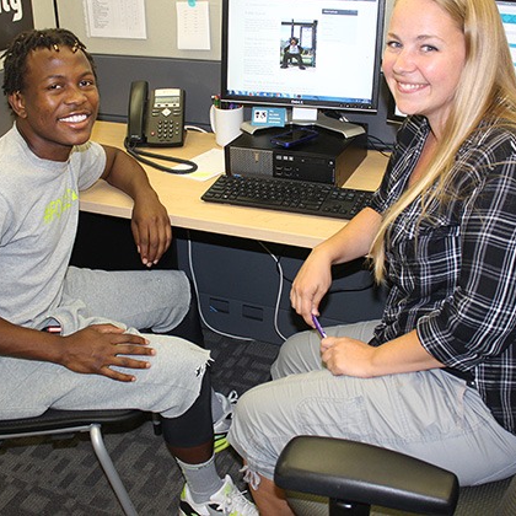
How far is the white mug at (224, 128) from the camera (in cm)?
205.3
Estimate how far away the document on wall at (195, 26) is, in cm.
213.3
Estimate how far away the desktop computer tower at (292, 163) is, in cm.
180.8
